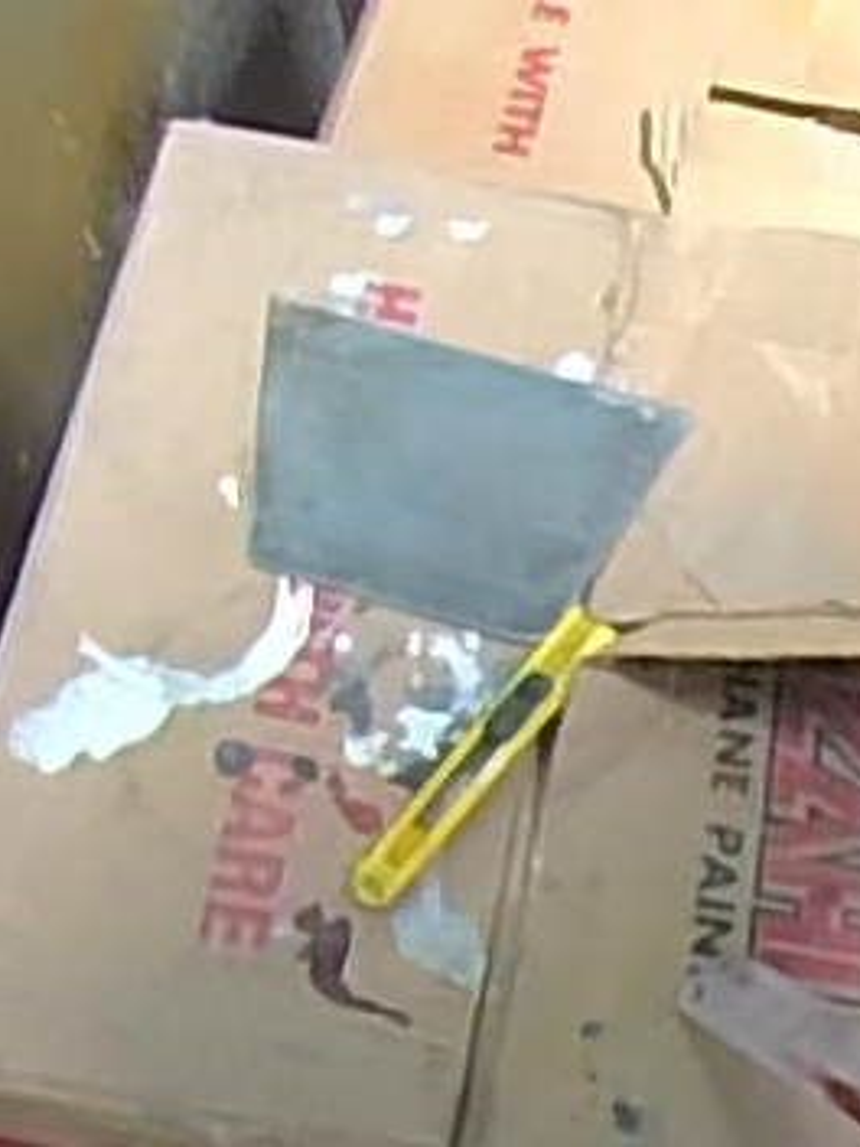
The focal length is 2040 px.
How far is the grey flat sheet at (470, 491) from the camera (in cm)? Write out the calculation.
Edge pixels: (266, 316), (687, 433)
True span parallel to the image plane ≈ 14.6 cm
Apparent span = √((687 - 266)² + (433 - 316)²) = 437 px
Distance = focal length · true span / apparent span = 2040 · 14.6 / 437 = 68.2 cm
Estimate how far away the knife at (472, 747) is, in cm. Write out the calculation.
Edge pixels: (598, 619), (356, 904)
True span parallel to the image plane ≈ 11.5 cm
Apparent span = √((598 - 356)² + (904 - 619)²) = 374 px
Distance = focal length · true span / apparent span = 2040 · 11.5 / 374 = 62.7 cm
